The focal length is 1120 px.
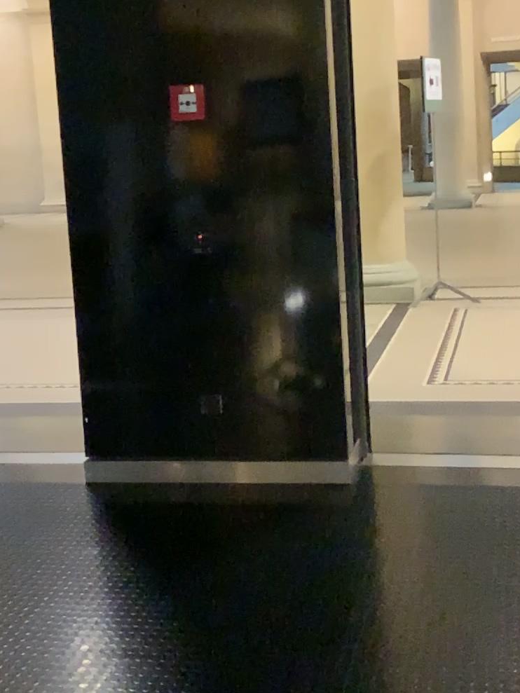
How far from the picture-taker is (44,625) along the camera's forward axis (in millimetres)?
3323

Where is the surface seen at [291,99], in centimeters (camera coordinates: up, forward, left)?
(91, 404, -11)

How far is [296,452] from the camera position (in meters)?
4.56

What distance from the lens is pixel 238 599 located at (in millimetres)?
3398

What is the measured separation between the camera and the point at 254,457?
461 centimetres

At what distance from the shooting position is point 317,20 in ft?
12.9

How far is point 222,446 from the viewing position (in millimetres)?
4641

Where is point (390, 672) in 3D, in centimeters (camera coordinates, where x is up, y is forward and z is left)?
(-83, 293, -34)

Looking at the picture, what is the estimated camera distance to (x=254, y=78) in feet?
13.3

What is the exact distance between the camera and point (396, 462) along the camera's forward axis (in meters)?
4.77

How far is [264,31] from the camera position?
13.1ft

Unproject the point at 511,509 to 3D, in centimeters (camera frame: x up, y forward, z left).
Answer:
(-56, 391, -87)
